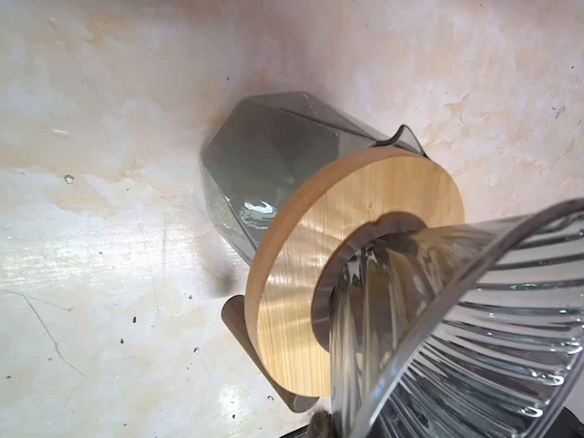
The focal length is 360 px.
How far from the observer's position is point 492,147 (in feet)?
1.013

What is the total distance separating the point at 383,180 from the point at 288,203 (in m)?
0.034

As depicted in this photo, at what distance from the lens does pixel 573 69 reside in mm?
324

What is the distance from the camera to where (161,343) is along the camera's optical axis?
232 mm

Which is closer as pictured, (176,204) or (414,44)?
(176,204)

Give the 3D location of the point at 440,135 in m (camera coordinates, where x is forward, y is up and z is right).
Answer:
(0.274, 0.062, 0.119)

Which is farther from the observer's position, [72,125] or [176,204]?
[176,204]

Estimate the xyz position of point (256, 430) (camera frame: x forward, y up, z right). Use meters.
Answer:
(0.306, -0.167, -0.028)

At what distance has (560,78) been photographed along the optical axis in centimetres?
31.8

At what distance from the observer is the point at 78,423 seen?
227mm

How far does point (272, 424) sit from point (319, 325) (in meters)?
0.225

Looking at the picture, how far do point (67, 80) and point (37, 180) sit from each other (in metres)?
0.043

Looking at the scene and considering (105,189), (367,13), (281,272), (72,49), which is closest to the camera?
(281,272)

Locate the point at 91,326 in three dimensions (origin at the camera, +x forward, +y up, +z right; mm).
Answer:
(208, -55, -106)

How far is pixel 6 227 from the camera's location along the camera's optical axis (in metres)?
0.175

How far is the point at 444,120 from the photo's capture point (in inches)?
10.61

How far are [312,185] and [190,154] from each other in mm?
100

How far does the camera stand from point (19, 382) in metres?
0.203

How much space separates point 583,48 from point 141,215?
408 mm

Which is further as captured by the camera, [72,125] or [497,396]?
[72,125]

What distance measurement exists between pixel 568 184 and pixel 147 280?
0.470m

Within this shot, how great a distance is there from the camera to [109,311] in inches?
8.26

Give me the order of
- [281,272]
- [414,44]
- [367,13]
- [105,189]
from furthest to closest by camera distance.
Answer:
[414,44], [367,13], [105,189], [281,272]
